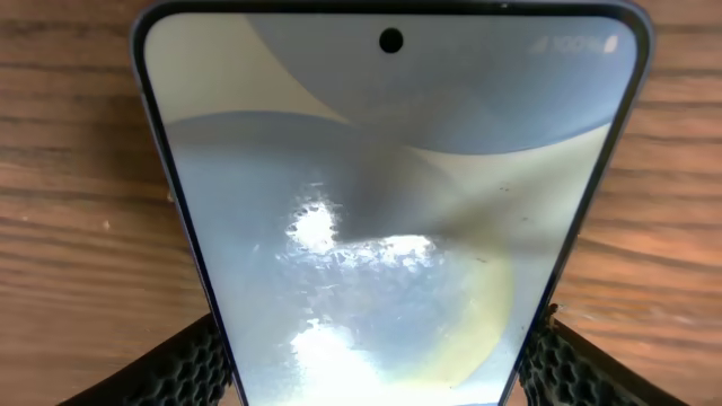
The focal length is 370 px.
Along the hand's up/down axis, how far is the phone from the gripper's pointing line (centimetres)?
The up/down move of the end effector in its own frame that lines it up with the phone is 5.6 centimetres up.
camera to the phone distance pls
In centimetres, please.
Judging by eye, the phone is 5.9 centimetres from the camera.
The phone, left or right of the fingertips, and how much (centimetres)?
The lateral offset of the phone from the gripper fingertips is 0.5 centimetres to the right.
